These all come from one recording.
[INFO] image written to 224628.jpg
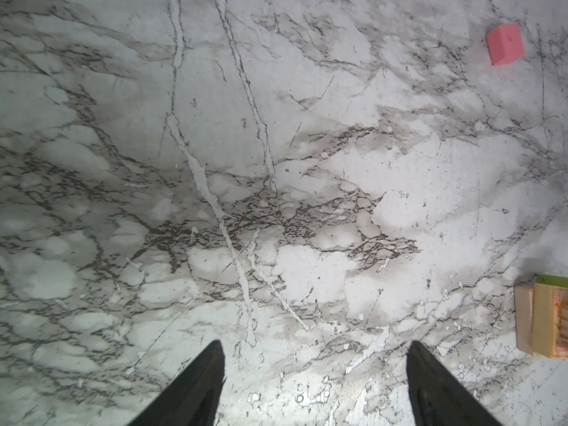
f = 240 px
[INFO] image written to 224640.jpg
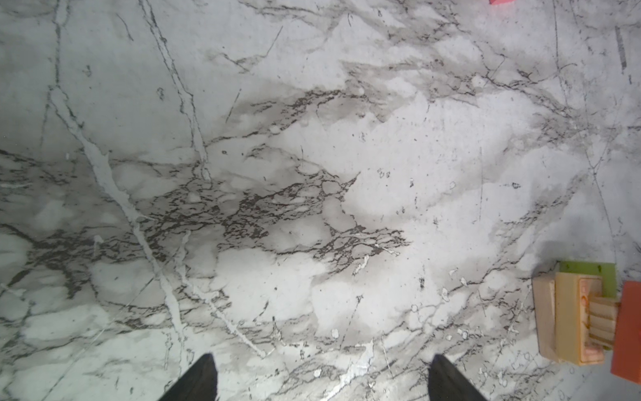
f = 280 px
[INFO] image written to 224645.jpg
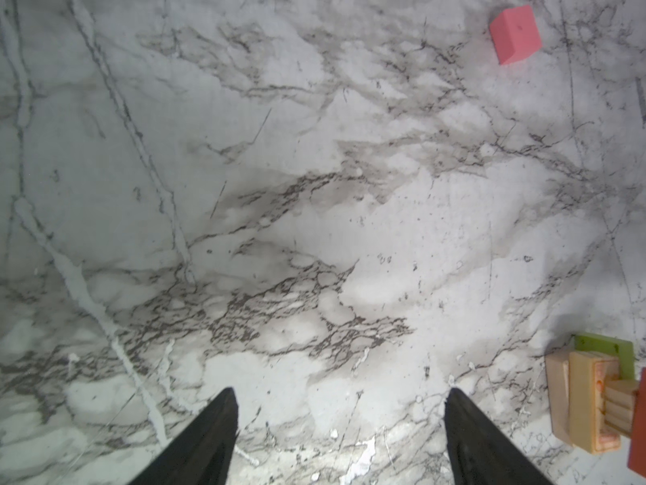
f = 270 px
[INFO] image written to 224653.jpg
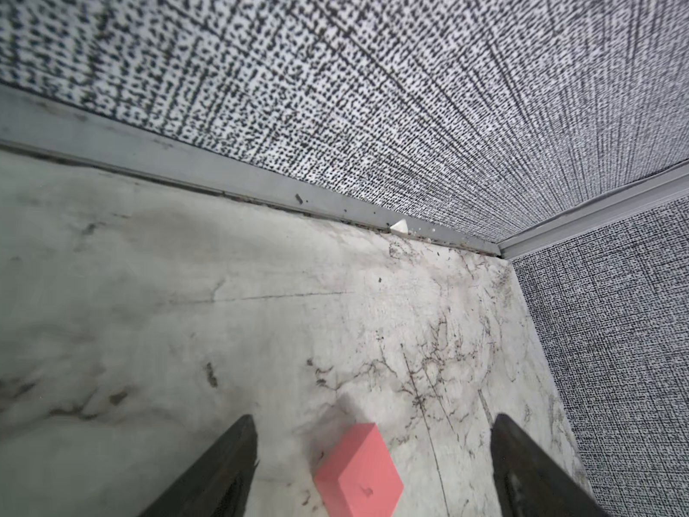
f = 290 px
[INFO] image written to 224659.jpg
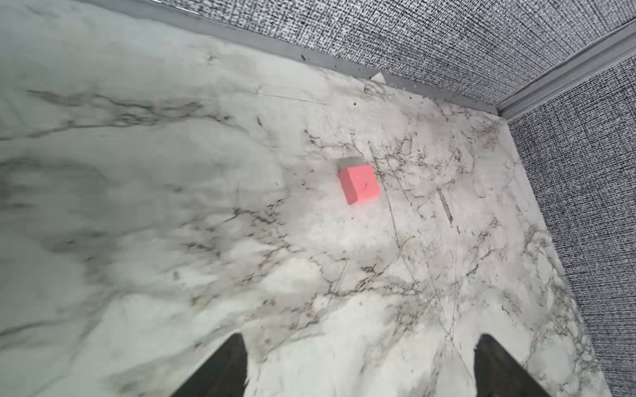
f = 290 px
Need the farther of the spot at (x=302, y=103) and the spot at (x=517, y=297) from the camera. spot at (x=517, y=297)
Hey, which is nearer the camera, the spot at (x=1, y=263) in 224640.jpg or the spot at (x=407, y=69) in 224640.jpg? spot at (x=1, y=263) in 224640.jpg
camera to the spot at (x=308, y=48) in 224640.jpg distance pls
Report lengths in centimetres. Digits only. 18.4
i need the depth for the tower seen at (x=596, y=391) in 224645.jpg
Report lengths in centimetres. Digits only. 17.1
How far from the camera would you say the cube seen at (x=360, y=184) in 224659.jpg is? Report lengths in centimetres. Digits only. 25.3
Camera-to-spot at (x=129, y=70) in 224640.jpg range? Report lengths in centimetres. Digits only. 15.1
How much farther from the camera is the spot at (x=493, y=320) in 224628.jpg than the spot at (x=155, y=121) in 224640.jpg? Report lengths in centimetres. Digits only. 5.1
